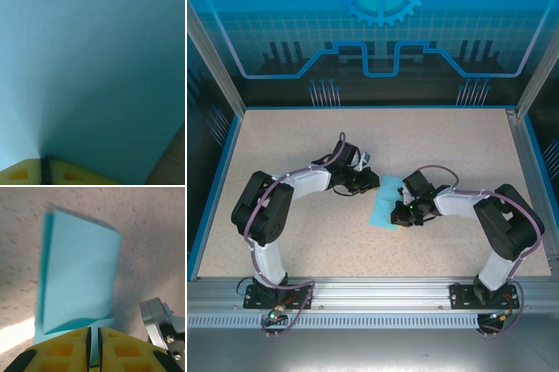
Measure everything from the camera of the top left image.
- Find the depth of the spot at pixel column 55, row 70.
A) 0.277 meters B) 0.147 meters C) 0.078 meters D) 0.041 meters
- C) 0.078 meters
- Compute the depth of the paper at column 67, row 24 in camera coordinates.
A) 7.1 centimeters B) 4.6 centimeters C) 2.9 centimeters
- A) 7.1 centimeters
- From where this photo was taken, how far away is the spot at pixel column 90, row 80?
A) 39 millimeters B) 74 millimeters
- B) 74 millimeters
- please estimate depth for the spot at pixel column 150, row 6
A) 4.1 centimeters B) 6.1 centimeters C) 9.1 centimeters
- B) 6.1 centimeters
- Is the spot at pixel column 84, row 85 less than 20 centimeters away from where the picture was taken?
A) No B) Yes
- B) Yes
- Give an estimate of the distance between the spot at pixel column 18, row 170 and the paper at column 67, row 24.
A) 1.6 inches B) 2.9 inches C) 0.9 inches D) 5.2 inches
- A) 1.6 inches
